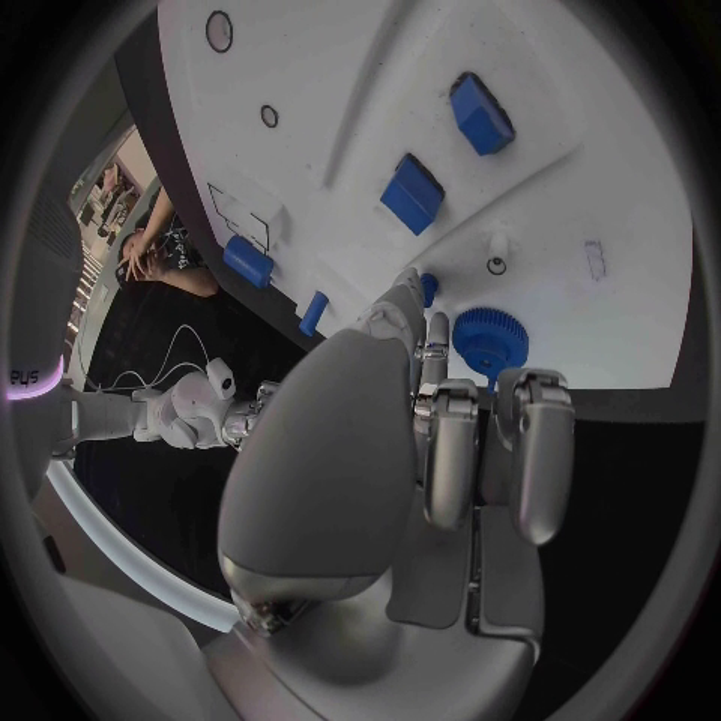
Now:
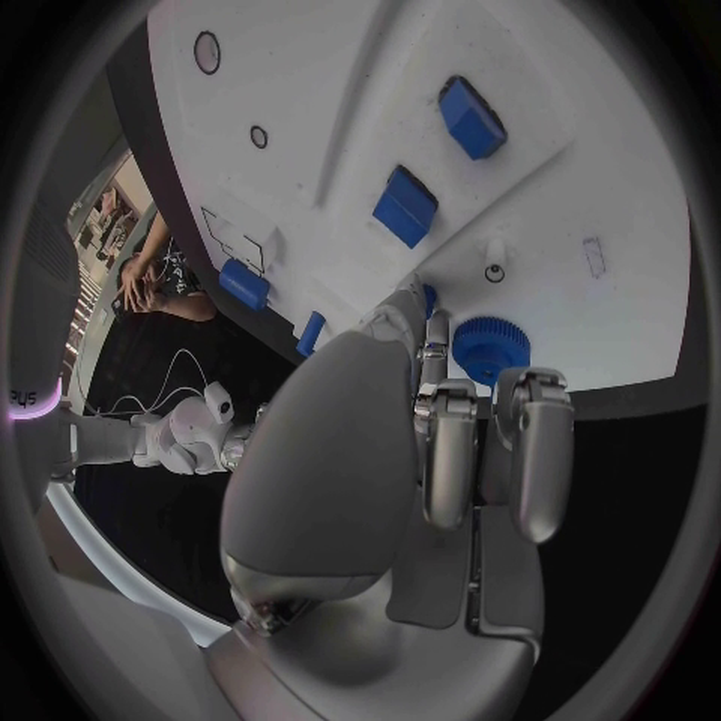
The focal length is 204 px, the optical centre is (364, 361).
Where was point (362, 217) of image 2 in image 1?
[370, 201]
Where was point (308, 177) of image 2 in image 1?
[318, 159]
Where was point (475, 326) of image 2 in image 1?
[475, 316]
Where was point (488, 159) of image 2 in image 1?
[496, 156]
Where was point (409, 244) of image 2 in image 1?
[414, 231]
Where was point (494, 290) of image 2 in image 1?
[496, 282]
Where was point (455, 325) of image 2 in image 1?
[456, 315]
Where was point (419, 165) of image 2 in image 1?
[428, 155]
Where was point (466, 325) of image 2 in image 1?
[467, 314]
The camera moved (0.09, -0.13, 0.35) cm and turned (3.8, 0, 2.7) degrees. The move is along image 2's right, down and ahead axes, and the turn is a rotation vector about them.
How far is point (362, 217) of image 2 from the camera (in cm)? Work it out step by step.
Same point in image 1: (370, 201)
Lens distortion: too large to triangulate
Estimated depth ≈ 10.2 cm
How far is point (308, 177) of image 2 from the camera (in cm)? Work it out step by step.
Same point in image 1: (318, 159)
Lens distortion: too large to triangulate
Estimated depth ≈ 9.1 cm
